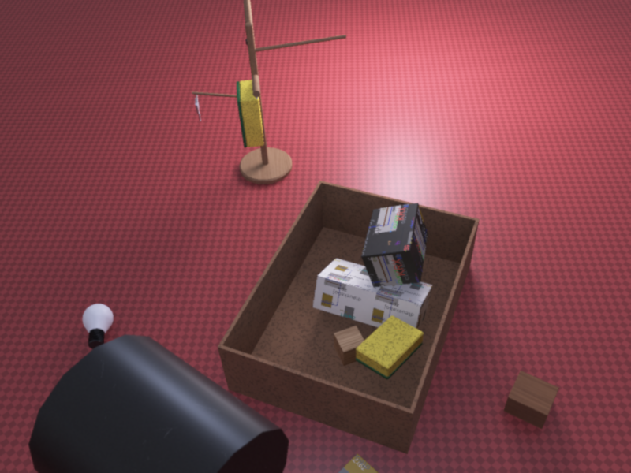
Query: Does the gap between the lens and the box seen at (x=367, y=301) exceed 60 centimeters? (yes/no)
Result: Yes.
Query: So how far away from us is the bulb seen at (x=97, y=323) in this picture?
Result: About 110.1 centimeters.
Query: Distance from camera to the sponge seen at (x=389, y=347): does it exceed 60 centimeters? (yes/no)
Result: Yes.
